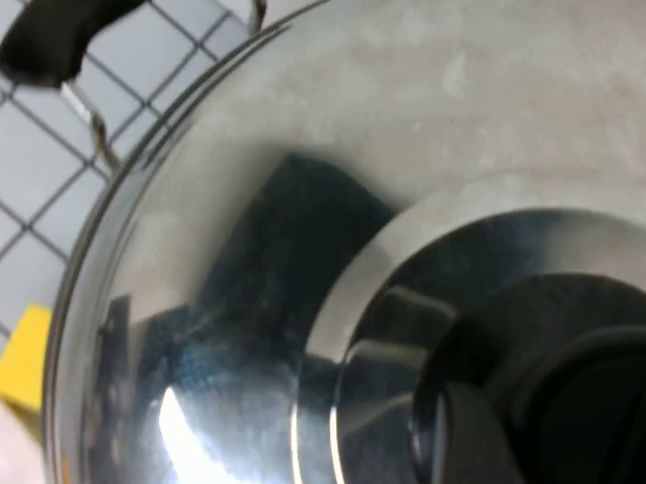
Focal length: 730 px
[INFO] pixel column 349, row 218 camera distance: 14.7 cm.
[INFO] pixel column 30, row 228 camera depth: 32.7 cm.
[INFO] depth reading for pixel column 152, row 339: 14.1 cm.
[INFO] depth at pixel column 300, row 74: 15.3 cm.
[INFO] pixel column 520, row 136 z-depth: 15.2 cm.
